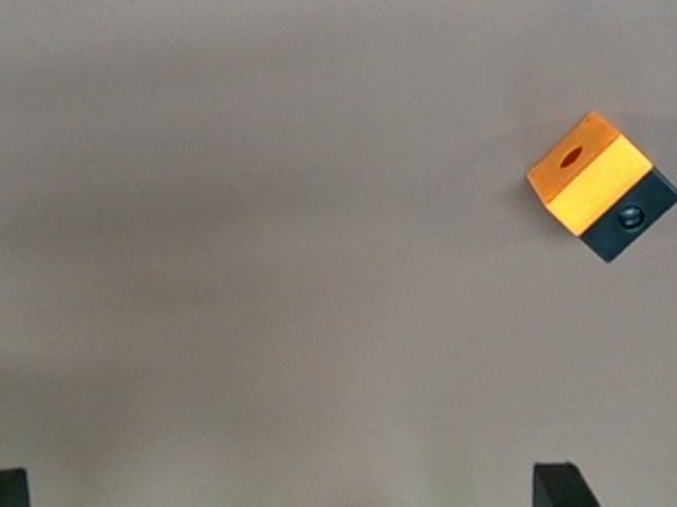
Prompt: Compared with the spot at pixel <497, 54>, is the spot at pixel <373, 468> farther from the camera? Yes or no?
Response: yes

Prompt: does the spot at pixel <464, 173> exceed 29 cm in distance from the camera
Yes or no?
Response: yes

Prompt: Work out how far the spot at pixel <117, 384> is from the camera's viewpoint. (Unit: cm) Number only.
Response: 74.0

